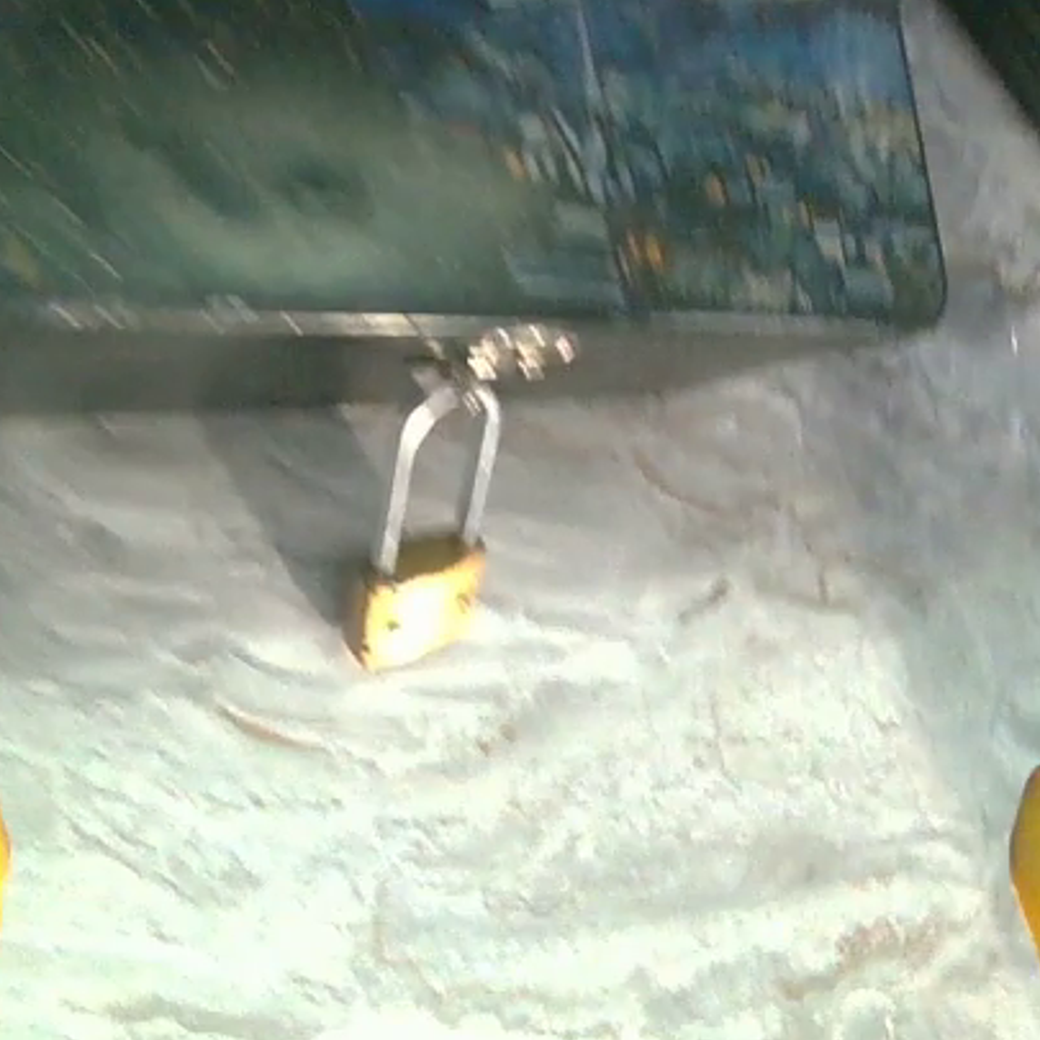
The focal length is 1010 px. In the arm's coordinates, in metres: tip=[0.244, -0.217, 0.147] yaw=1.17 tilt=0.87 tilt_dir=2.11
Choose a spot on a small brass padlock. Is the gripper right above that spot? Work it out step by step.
Small brass padlock: pixel (417, 599)
Where the gripper would land: (120, 748)
Error right in the image ≈ 0.054 m
Error up in the image ≈ 0.031 m
Image right, in the arm's axes = (cos(yaw), sin(yaw)) = (cos(1.17), sin(1.17)) = (0.390, 0.921)
Image up, in the arm's axes = (-sin(yaw), cos(yaw)) = (-0.921, 0.390)
Move = error right × image right + error up × image up = 0.054 × (0.390, 0.921) + 0.031 × (-0.921, 0.390) = (-0.007, 0.062) m
Goal = tip + move = (0.244, -0.217) + (-0.007, 0.062) = (0.237, -0.155) m
Distance to move = √((-0.007)² + 0.062²) = 0.062 m
Lined up (within 0.02 m)? 0.062 ≥ 0.02, so no
